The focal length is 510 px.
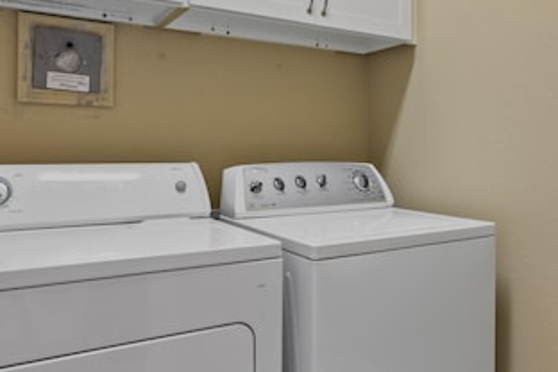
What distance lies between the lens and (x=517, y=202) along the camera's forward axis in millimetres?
1539

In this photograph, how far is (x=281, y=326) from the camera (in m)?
1.26

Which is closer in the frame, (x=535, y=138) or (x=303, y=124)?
(x=535, y=138)

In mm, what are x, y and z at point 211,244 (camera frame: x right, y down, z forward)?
(-148, 130, 1231)

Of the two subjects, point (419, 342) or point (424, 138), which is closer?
point (419, 342)

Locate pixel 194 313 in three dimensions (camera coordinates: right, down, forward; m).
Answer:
(-0.17, 0.27, 1.15)

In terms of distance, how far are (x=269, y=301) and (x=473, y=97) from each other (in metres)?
0.99

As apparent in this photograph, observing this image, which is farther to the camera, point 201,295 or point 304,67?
point 304,67

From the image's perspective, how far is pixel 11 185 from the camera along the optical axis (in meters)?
1.49

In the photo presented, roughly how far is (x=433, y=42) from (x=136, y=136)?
111cm

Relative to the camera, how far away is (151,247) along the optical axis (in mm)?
1191

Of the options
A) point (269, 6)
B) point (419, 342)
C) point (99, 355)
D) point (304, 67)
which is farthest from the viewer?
point (304, 67)

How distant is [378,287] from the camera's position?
1.29m

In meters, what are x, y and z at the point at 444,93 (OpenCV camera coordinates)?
(0.61, -0.34, 1.79)

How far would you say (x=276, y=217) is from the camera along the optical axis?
1708mm

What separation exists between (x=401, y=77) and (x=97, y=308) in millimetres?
1444

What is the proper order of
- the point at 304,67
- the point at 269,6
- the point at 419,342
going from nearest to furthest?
the point at 419,342, the point at 269,6, the point at 304,67

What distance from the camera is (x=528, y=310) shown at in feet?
5.02

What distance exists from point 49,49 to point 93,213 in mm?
541

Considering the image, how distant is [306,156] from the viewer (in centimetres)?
212

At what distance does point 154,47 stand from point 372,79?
0.93 m

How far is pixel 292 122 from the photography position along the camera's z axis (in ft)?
6.80

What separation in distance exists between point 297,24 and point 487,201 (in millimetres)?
868
